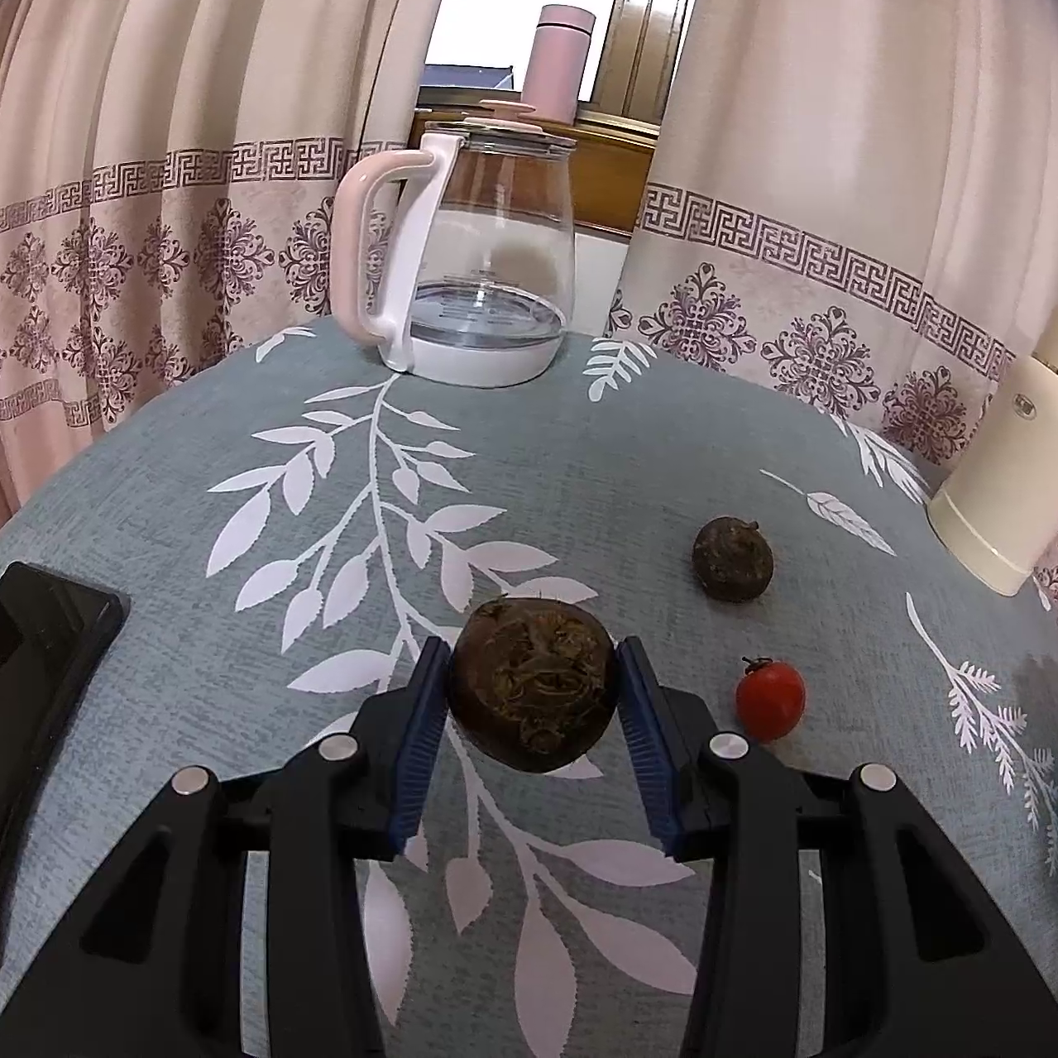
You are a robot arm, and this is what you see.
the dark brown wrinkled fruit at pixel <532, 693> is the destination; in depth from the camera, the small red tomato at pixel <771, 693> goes closer
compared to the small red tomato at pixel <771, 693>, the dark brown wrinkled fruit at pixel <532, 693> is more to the left in this shot.
